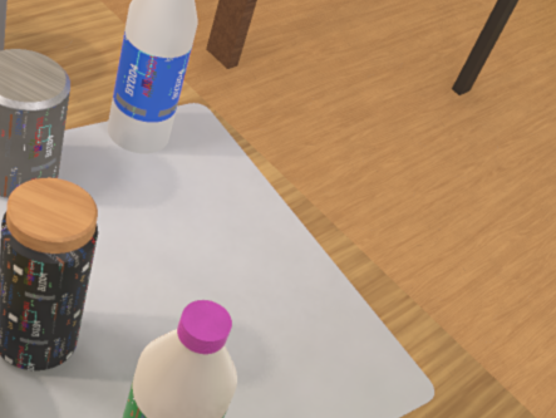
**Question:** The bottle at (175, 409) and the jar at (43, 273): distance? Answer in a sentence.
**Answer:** distance from the bottle at (175, 409) to the jar at (43, 273) is roughly 0.13 metres

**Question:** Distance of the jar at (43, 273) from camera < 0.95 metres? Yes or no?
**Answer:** Yes

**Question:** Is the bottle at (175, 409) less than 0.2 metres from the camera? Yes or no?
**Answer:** No

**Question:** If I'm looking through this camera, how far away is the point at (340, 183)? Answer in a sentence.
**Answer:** From the viewpoint of this photo, the point at (340, 183) is 2.15 metres away.

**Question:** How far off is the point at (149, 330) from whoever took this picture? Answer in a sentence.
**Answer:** The distance between the lens and the point at (149, 330) is 0.73 metres.

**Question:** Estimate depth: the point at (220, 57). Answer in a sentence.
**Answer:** Measured from the camera, the point at (220, 57) is 2.33 metres away.

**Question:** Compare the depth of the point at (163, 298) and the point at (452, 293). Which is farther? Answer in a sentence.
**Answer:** Depth comparison of the point at (163, 298) and the point at (452, 293): the farther is the point at (452, 293).

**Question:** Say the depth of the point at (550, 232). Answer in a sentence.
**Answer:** From where the picture was taken, the point at (550, 232) is about 2.24 metres away.

